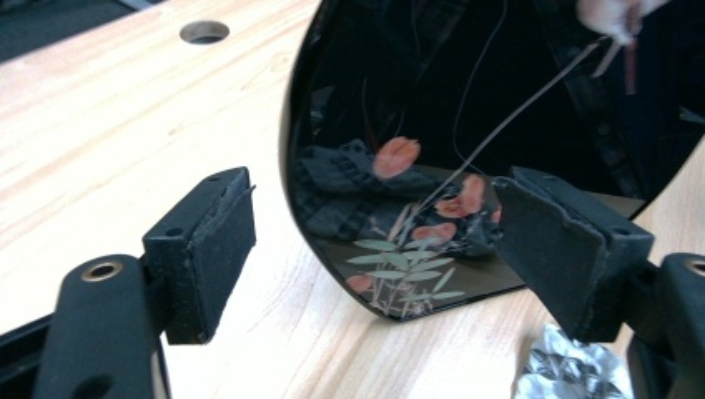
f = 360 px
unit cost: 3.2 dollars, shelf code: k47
- So how far is the spot at pixel (567, 285) from the spot at pixel (107, 276) (cm)?
- about 9.3 centimeters
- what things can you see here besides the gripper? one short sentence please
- there's a glossy black panel with leaves and petals on it, and some crumpled foil on a wooden table.
- From the camera's point of view, is the spot at pixel (679, 268) more than 10 centimeters away?
- no
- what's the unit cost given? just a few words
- 3.2 dollars
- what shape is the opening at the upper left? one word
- round
- How far is the floral decoration at (399, 256) to the spot at pixel (50, 27) (cm)?
- about 195.5 centimeters
- Along the viewing direction, how far away is the spot at pixel (456, 128) (cm)?
- about 12.9 centimeters
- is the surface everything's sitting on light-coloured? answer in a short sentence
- yes, it's a light colour.
